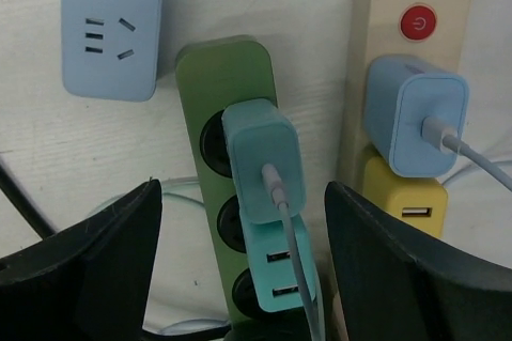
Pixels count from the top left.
For the shortest reach from an image edge to the red switch, should the arm enter from the right or left edge?
1: left
2: right
Answer:
2
With x increasing rightward, is the step dx from the image centre to the red switch positive?
1: no
2: yes
Answer:
2
